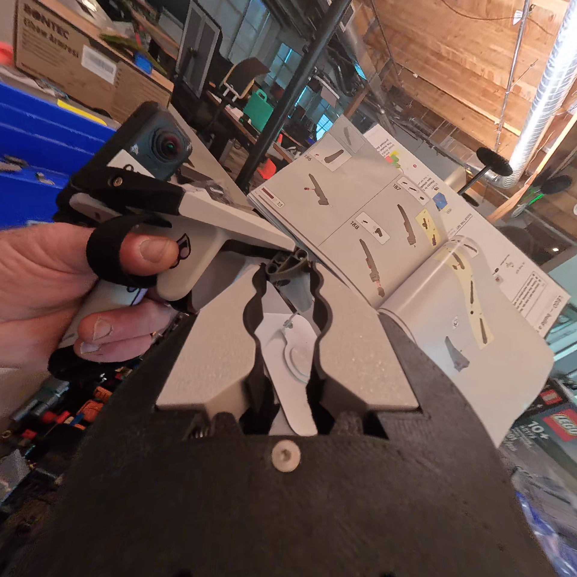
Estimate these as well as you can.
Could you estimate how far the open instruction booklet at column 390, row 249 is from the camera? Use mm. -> 340 mm
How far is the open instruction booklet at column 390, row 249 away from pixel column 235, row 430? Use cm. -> 33.5 cm
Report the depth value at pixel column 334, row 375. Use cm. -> 7.0 cm
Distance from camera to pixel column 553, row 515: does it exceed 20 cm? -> yes
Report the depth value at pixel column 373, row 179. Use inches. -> 14.4 in
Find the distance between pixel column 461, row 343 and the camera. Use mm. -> 328 mm
